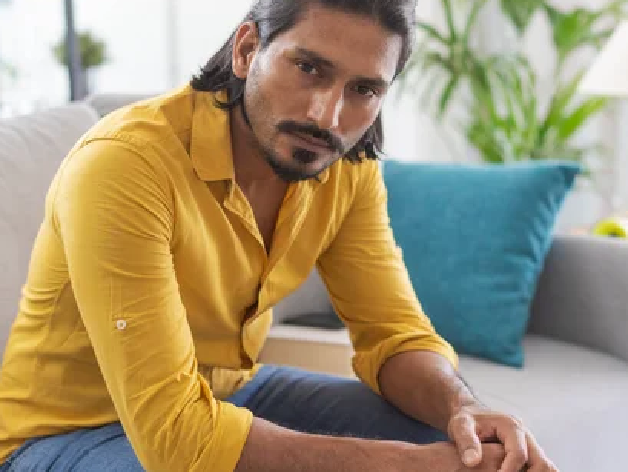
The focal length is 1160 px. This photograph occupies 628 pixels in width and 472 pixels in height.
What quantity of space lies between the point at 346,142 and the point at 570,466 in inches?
30.1

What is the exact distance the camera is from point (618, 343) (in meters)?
2.21

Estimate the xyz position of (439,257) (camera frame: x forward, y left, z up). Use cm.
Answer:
(220, -24, -4)

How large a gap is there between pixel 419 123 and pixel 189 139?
2724 mm

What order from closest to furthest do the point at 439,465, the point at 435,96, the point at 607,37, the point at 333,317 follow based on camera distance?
the point at 439,465
the point at 333,317
the point at 607,37
the point at 435,96

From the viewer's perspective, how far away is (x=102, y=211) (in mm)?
1363

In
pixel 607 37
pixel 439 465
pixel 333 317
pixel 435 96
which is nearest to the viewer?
pixel 439 465

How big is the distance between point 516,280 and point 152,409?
0.98 meters

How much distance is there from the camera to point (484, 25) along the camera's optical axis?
13.4 ft

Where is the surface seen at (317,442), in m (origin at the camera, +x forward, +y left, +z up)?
(1.43, 0.00, -0.25)

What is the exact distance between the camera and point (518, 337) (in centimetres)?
215

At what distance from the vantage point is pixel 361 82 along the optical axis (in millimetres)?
1475

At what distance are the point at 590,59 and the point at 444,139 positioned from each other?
0.58 m

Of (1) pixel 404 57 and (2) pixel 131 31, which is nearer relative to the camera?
(1) pixel 404 57

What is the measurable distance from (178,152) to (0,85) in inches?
61.1

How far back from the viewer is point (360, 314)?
1779 mm

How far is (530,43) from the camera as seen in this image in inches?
157

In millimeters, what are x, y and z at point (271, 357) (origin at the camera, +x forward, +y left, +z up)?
(2072, 77, -217)

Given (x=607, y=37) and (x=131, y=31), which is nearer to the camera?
(x=607, y=37)

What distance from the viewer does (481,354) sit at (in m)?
2.17

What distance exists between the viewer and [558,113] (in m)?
3.35

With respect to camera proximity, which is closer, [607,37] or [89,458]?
[89,458]

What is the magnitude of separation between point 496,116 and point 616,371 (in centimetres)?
141
